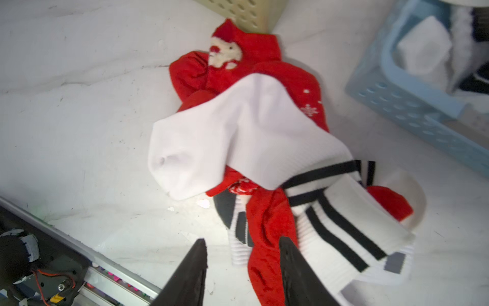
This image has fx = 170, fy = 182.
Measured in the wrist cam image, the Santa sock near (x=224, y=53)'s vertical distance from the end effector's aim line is 9 cm up.
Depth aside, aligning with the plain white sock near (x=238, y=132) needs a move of 0 cm to the left and 3 cm up.
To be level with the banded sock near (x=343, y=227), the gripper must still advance 4 cm.
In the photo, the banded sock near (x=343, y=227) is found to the right of the gripper.
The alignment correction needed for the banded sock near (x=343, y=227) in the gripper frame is 9 cm to the right and 4 cm down.
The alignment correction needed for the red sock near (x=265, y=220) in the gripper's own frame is 2 cm to the right and 5 cm down.
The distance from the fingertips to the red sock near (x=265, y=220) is 8 cm.
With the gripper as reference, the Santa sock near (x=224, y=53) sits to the left.
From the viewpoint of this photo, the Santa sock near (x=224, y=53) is 20 cm away.
